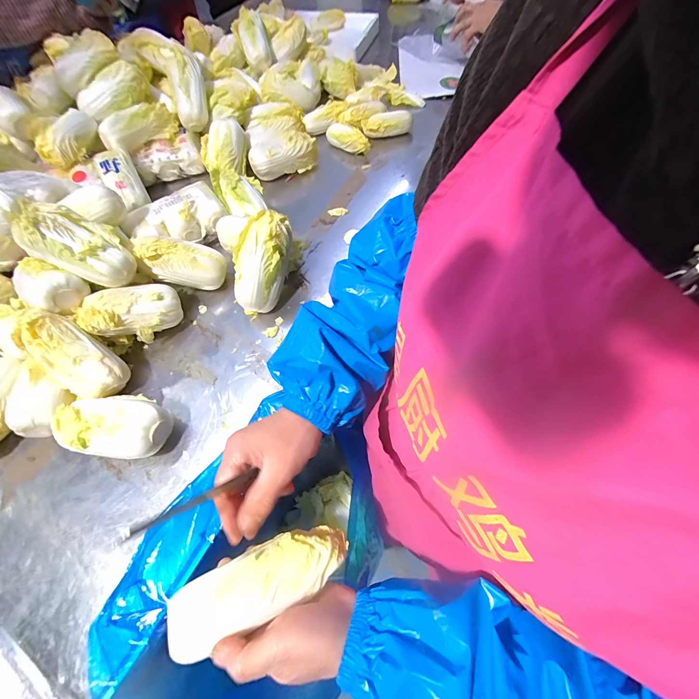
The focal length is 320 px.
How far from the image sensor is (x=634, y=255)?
0.101 meters

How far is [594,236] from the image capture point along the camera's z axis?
0.366ft

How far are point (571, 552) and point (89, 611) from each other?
0.515 m

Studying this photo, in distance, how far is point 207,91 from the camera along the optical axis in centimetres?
76.2

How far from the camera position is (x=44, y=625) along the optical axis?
37.5cm

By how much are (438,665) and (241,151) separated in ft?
2.940

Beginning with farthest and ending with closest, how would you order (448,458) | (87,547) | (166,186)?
(166,186) → (87,547) → (448,458)

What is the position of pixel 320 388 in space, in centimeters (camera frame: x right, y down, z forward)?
(-2.7, 3.6, 30.0)

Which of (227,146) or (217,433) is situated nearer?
(217,433)

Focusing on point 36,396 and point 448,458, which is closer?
point 448,458

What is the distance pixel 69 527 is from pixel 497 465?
0.549m

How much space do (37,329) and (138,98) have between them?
0.604 meters

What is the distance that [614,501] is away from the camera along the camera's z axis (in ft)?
0.383

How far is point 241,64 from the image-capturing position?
881 millimetres

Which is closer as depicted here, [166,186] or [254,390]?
[254,390]

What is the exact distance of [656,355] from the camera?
0.107 metres

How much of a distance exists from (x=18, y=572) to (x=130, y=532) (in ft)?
0.454

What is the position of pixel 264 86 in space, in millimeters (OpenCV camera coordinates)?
(-222, -689, 847)

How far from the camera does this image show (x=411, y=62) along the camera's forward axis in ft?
3.153

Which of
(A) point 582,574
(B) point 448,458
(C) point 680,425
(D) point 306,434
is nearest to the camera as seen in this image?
(C) point 680,425

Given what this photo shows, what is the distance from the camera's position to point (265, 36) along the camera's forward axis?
0.918m

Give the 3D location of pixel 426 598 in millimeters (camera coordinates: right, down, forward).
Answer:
(56, 182, 237)

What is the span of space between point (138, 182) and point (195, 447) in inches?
23.06
